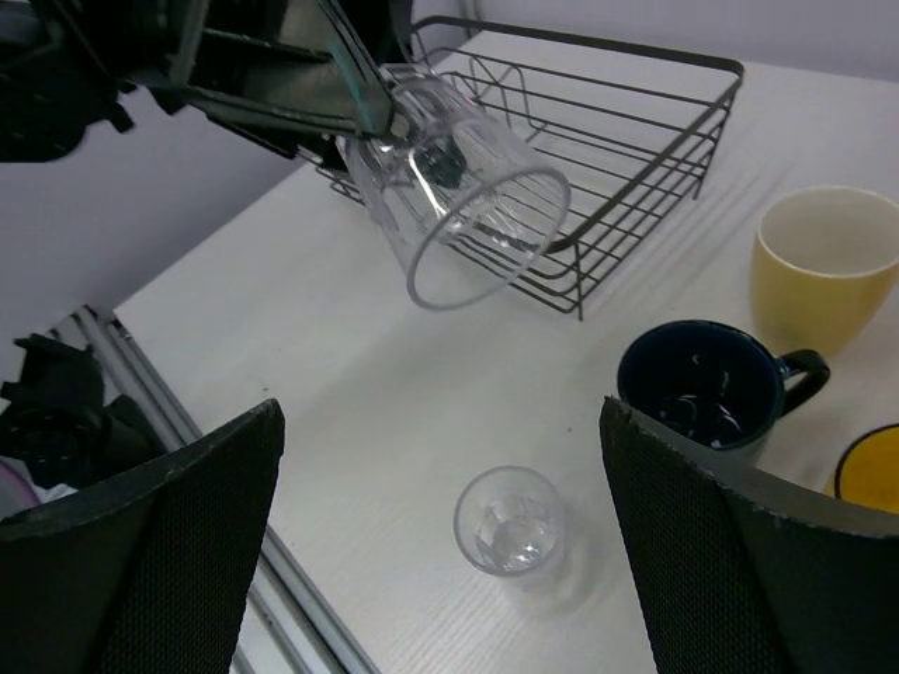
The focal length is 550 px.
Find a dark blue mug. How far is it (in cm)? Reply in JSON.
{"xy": [697, 375], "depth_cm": 35.6}
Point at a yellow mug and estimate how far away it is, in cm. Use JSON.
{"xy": [825, 256], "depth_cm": 36.3}
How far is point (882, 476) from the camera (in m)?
0.288
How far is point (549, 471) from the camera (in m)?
0.392
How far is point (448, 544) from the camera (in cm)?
38.0
